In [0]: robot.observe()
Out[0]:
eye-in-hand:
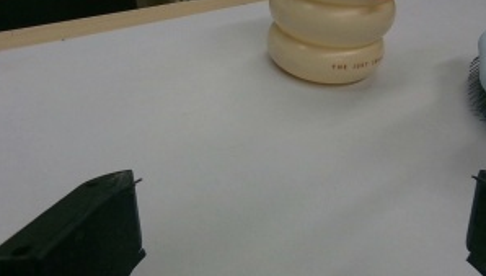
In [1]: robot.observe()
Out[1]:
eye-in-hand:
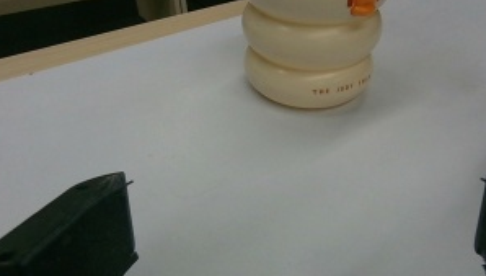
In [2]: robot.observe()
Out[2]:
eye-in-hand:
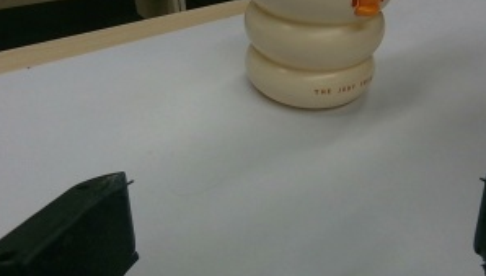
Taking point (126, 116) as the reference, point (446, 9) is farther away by 15.3 cm.
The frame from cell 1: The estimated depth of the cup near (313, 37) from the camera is 23.4 cm.
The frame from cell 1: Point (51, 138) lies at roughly 26.5 cm from the camera.
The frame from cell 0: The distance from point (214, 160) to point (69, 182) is 8.5 cm.
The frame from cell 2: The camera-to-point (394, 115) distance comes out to 26.7 cm.
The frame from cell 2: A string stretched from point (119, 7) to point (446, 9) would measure 192.5 cm.
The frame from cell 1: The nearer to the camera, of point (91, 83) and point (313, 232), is point (313, 232).
